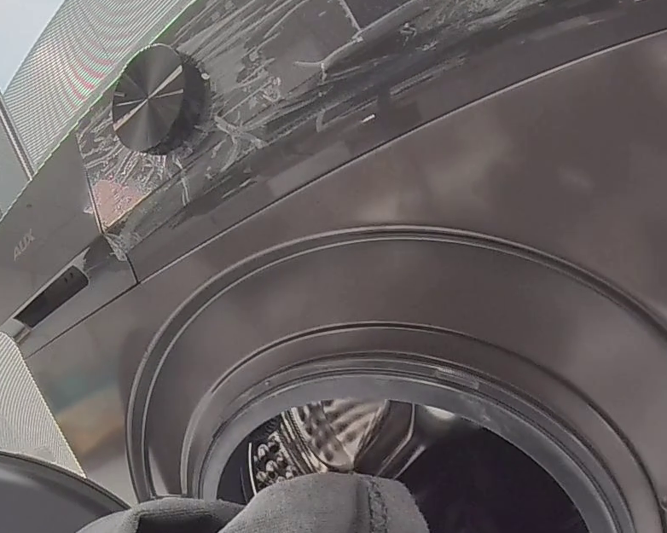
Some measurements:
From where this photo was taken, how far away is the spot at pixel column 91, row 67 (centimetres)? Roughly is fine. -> 106
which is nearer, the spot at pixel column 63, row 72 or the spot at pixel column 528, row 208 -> spot at pixel column 528, row 208
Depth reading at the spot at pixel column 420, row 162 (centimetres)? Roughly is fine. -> 20
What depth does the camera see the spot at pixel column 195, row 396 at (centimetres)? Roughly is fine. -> 29
